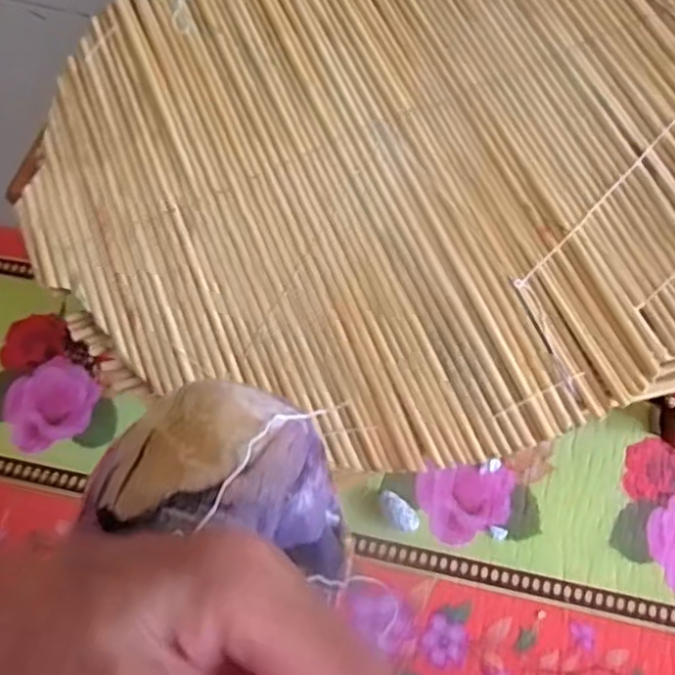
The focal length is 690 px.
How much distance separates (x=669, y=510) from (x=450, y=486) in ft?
0.725

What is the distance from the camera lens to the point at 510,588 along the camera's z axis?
68.5cm

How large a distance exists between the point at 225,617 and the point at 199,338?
13.89 inches

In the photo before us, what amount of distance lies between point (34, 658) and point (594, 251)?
1.497 ft

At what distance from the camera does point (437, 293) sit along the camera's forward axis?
529mm

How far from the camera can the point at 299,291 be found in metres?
0.538

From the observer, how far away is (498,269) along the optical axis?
531mm

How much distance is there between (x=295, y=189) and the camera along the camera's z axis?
560 millimetres

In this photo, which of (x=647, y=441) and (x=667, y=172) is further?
(x=647, y=441)

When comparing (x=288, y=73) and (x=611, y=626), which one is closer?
(x=288, y=73)

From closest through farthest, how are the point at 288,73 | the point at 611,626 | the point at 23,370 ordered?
the point at 288,73, the point at 611,626, the point at 23,370

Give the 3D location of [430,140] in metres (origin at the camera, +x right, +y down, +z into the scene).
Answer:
(0.077, -0.163, 0.564)

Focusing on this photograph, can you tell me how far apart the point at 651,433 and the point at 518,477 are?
0.484 ft

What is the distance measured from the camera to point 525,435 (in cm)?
49.4

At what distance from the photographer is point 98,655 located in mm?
192

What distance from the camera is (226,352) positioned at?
52.8 centimetres

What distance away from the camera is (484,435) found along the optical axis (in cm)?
49.9

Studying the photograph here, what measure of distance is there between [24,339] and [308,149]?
0.411 metres

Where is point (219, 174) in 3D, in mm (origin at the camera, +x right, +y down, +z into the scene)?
(-97, -136, 570)

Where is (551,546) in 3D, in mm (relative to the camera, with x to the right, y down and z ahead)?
(212, 206, 692)

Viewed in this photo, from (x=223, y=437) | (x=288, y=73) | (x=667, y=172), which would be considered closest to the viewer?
(x=223, y=437)

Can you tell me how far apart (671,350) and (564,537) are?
270 millimetres

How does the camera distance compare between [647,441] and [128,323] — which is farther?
[647,441]
